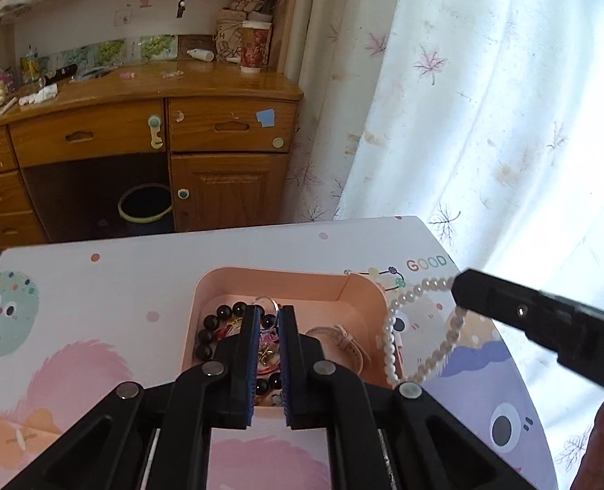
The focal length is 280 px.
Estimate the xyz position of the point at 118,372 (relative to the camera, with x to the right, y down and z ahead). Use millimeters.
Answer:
(-162, 119, 195)

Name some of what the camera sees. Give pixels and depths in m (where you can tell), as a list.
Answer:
- black bead bracelet (228, 312)
- cartoon-print table (95, 296): 0.238 m
- wooden desk (140, 132): 0.586 m
- white curtain (482, 109): 0.305 m
- pink tray (362, 292): 0.284 m
- pink watch (341, 338): 0.259 m

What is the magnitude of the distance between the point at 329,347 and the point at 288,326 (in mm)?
174

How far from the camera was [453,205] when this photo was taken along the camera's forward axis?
0.393 m

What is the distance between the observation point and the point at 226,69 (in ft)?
2.478

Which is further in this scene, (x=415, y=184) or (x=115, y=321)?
(x=415, y=184)

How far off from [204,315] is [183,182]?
0.599m

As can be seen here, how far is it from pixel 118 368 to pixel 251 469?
0.148 m

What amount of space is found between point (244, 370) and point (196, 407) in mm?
23

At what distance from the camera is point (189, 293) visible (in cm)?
27.5

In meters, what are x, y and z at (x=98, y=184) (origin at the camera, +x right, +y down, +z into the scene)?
(-0.864, -0.257, 0.951)

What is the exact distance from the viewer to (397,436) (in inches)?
2.35

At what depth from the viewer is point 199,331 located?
0.233 metres

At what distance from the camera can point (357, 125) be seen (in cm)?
49.6

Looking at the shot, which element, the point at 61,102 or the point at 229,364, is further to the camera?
the point at 61,102

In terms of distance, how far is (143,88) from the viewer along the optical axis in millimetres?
531

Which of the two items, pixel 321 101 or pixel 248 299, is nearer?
pixel 248 299

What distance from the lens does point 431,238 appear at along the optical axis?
43.8cm
